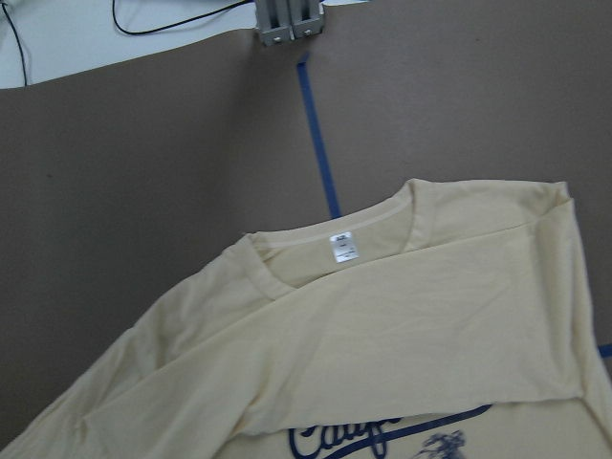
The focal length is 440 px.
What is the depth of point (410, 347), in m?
0.386
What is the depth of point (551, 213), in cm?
40.7
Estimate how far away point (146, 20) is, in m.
0.619
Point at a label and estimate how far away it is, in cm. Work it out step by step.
Location: (342, 244)
Endpoints: (340, 234), (347, 260)
Apparent span = sqrt((347 - 340)^2 + (260 - 234)^2) = 27 px
Physical span: about 2.5 cm
Depth = focal length * physical span / apparent span = 440 * 2.5 / 27 = 40.7 cm
